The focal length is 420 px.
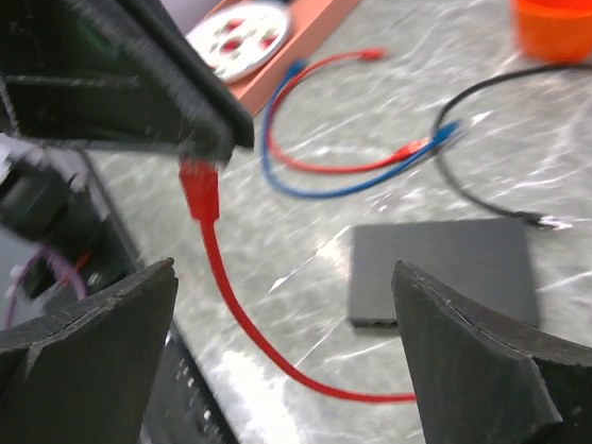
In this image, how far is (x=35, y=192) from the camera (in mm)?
461

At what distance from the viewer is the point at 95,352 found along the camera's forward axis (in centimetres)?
9.3

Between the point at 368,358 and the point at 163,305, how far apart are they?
281 millimetres

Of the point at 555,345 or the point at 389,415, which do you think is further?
the point at 389,415

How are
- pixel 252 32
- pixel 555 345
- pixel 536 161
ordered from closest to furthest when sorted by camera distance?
1. pixel 555 345
2. pixel 536 161
3. pixel 252 32

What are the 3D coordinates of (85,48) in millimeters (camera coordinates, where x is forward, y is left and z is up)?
(140, 71, 59)

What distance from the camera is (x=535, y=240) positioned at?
389mm

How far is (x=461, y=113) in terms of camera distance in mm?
497

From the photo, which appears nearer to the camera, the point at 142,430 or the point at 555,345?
the point at 555,345

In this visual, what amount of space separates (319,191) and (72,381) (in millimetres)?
426

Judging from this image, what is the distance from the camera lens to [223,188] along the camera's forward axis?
21.72 inches

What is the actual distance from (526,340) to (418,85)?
20.46 inches

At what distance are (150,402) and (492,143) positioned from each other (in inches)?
17.88

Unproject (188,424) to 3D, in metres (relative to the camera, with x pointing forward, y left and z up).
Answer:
(0.396, 0.102, -0.192)

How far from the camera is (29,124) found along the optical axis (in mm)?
152

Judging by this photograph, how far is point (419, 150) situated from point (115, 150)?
1.271 ft

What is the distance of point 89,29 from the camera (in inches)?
5.34

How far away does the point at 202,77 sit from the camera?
14.4 cm

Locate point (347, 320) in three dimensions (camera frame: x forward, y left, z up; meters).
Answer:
(0.404, -0.049, -0.095)

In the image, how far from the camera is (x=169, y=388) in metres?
0.421

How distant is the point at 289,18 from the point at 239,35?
9.4 cm

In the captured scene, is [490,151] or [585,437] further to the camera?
[490,151]

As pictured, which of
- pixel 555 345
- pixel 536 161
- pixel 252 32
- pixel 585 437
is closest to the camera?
pixel 585 437
